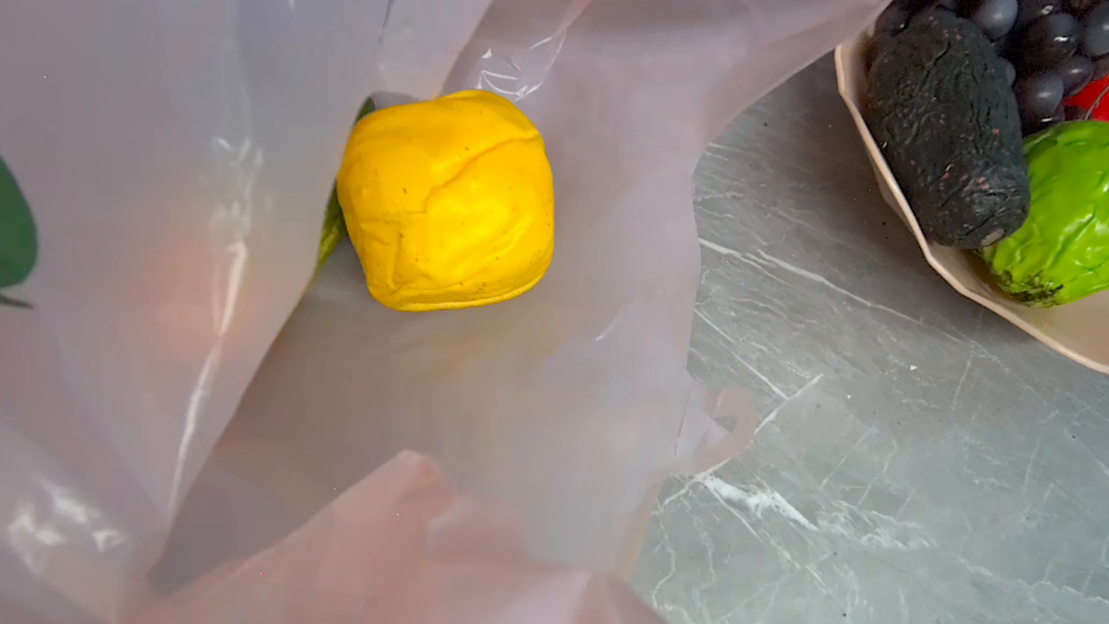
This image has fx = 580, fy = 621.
Suppose the lime-green fruit at pixel [1101, 184] gets bumped leftward in the photo. Does that move it toward the centre?
yes

True or false: from the camera, it is false that the yellow fruit at pixel [445, 174] is left of the lime-green fruit at pixel [1101, 184]?
false

